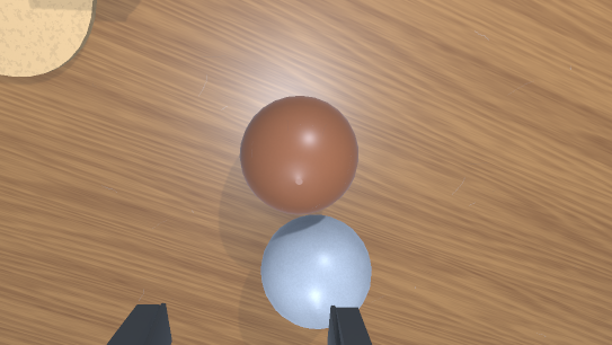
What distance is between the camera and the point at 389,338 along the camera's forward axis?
0.270m

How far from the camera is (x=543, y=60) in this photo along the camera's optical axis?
0.189 m

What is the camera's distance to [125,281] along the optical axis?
24.4 cm

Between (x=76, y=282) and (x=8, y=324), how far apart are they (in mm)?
72

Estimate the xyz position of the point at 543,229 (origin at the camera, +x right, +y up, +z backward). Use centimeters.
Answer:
(14.7, -3.5, -23.2)

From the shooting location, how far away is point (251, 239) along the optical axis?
0.760 feet

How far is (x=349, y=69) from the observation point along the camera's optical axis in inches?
7.42

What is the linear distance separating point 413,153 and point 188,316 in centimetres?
19.0

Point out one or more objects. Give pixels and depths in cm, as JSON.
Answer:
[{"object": "coaster", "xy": [14, 17], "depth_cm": 17.1}, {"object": "ball", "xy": [299, 155], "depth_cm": 14.9}]

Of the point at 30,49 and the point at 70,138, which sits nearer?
the point at 30,49

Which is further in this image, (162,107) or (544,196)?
(544,196)

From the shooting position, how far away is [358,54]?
185mm

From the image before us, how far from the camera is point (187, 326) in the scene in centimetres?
26.3

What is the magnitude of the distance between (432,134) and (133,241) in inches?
7.60

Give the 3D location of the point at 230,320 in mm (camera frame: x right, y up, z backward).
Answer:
(-54, -106, -261)

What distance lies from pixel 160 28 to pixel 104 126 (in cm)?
6.4

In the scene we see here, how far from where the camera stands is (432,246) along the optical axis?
0.773ft
